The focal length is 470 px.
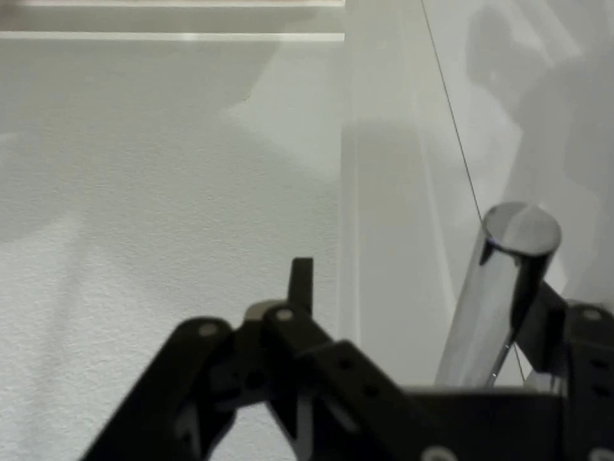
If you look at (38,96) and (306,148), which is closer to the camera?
(306,148)

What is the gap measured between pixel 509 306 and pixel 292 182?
0.499m

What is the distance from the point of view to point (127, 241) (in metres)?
0.544

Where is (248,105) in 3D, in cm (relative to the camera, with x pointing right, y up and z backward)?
(-9.3, 20.0, -75.3)

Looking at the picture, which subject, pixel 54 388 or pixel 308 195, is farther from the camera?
pixel 308 195

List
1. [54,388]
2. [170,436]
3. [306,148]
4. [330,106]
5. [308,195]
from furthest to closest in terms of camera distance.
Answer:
[330,106] > [306,148] > [308,195] > [54,388] > [170,436]

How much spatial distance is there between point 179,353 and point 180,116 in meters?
0.688

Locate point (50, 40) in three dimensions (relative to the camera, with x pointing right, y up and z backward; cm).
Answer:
(-51.2, 38.0, -95.5)

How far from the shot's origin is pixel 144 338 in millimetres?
450

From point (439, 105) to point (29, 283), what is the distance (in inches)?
18.06

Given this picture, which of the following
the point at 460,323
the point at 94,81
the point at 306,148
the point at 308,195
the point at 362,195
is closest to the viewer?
the point at 460,323

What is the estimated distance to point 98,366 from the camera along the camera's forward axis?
431 millimetres

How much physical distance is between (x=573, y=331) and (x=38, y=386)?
0.445 m

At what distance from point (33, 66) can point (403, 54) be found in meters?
0.714

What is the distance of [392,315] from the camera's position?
0.291m

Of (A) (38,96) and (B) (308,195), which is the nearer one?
(B) (308,195)

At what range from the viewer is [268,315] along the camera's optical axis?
121mm

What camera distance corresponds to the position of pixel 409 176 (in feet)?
1.245

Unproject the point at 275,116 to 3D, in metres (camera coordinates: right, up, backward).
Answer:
(-0.048, 0.175, -0.725)

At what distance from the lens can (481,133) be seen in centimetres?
40.0

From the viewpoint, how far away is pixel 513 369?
0.856ft

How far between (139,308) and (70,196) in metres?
0.223

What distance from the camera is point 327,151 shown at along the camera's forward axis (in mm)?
656
